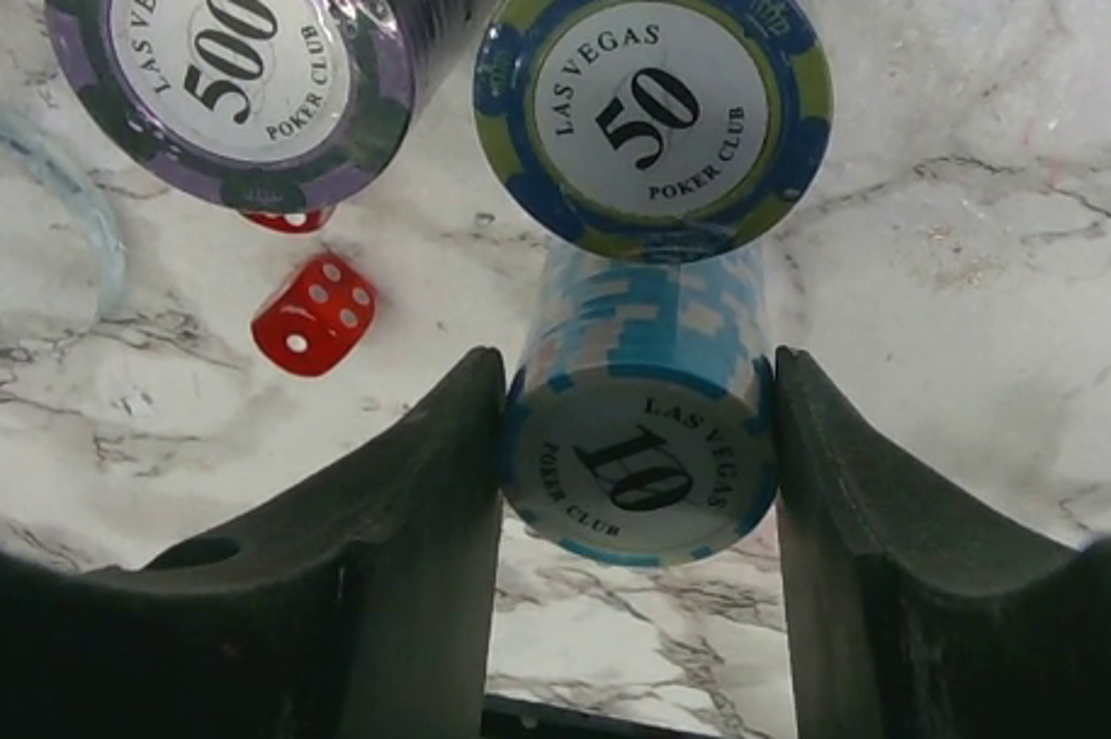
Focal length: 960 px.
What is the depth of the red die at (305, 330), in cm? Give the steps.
Real span ≈ 2.4 cm
Opposite edges: (276, 362), (359, 273)
Span in pixels = √((359 − 276)² + (362 − 273)²) = 122 px
Distance from the camera = focal length × real span ÷ span in pixels = 960 × 2.4 ÷ 122 = 18.9 cm
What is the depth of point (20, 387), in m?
0.222
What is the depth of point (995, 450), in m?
0.217
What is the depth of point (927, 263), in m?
0.191
